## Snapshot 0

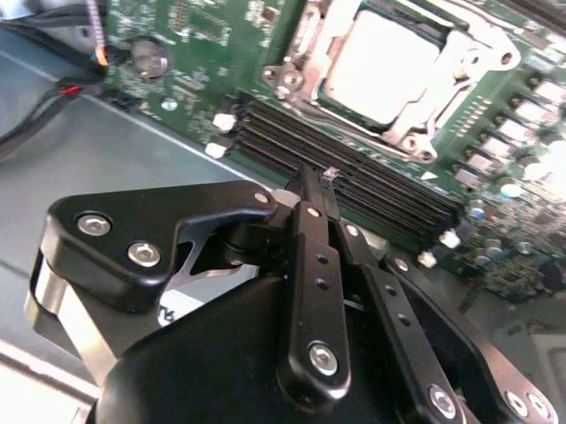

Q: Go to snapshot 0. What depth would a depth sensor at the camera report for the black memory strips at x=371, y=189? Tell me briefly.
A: Looks like 8.2 inches.
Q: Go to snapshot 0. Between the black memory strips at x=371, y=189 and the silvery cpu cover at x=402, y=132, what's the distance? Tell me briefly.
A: 1.7 inches
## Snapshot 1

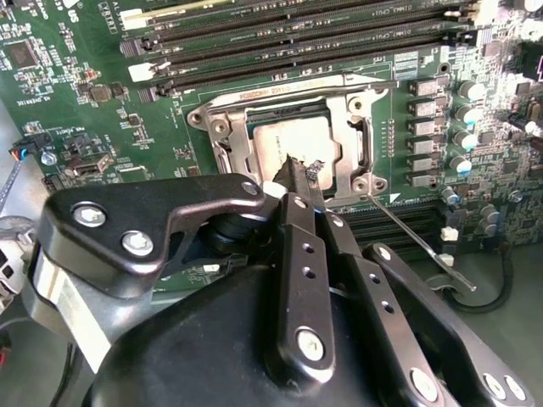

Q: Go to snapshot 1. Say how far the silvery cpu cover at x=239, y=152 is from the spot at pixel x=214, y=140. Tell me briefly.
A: Just about 0.6 inches.
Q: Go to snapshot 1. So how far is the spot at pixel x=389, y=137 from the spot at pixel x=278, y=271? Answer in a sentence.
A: It's about 5.0 inches.
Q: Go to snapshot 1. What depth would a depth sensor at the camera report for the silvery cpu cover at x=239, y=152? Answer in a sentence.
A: It's about 7.0 inches away.
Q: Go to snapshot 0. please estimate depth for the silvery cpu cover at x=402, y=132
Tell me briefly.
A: Close to 7.0 inches.
